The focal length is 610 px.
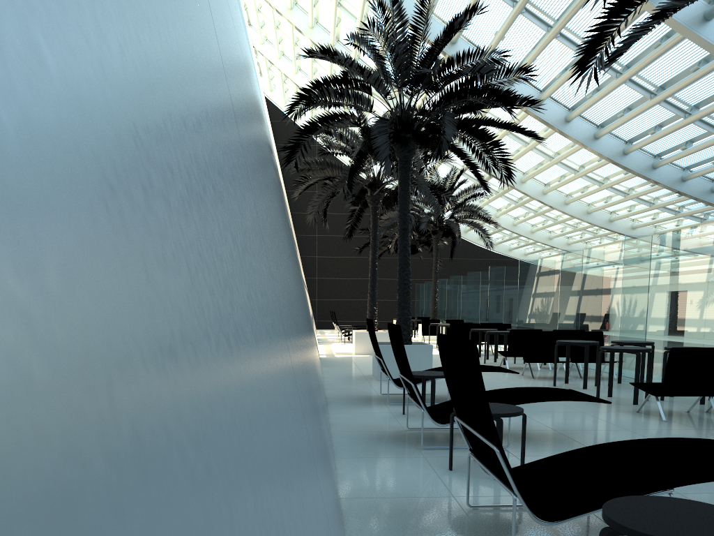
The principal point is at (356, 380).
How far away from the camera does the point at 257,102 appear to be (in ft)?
22.1

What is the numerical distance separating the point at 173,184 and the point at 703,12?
45.2 ft

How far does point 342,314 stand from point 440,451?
101ft

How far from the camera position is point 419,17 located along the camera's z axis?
32.0 feet

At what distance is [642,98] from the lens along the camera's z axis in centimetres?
1494

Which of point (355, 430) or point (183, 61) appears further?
point (355, 430)

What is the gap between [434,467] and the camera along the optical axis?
5015mm

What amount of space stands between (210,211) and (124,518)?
639 millimetres

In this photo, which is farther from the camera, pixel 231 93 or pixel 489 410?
pixel 489 410

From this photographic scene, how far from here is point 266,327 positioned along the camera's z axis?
134cm

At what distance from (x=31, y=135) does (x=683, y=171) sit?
20.6 m

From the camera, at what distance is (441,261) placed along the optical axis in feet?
109

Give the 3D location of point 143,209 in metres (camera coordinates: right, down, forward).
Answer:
(-0.16, -0.13, 0.47)

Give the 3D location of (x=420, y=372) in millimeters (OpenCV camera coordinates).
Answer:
(796, -111, 7583)

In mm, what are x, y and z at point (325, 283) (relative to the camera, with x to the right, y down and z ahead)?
(-1857, -5705, 35592)

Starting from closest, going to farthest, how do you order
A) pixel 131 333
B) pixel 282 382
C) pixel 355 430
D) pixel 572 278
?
pixel 131 333, pixel 282 382, pixel 355 430, pixel 572 278

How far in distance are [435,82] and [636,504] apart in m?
9.44

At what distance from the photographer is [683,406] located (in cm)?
833

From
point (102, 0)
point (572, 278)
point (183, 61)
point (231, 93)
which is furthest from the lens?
point (572, 278)

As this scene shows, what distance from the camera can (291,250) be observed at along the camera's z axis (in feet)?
25.5

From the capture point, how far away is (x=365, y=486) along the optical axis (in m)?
4.49

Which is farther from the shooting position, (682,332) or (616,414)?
(682,332)

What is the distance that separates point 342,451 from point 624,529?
3.51m
